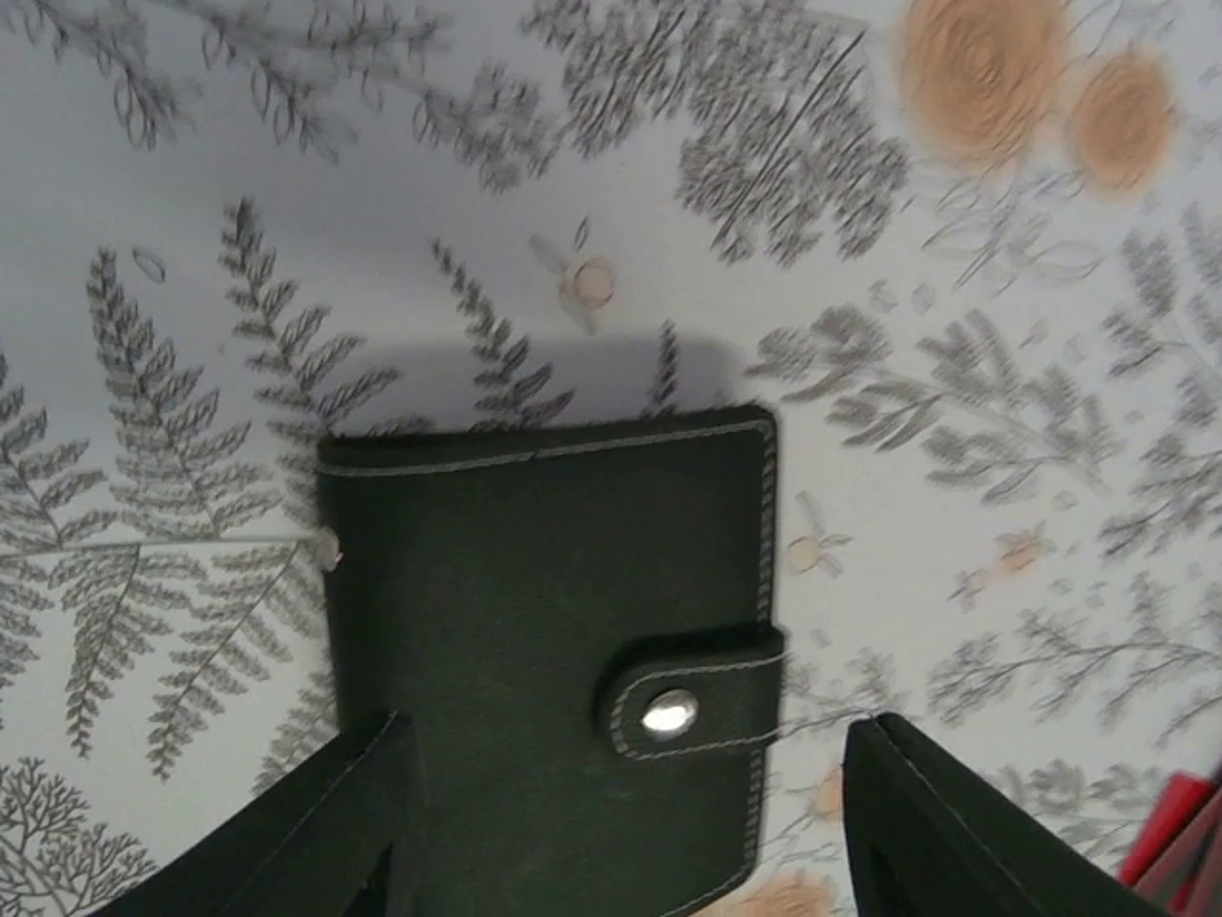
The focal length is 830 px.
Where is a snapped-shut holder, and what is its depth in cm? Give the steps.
Position in the image: (545, 574)
Endpoints: (336, 689), (784, 655)
Size in pixels = sqrt((784 - 336)^2 + (689 - 655)^2) = 449 px
Physical size ≈ 7.8 cm
Depth = focal length * physical size / size in pixels = 830 * 7.8 / 449 = 14.4 cm
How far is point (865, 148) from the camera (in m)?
0.155
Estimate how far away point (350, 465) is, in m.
0.121
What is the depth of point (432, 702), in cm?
13.1
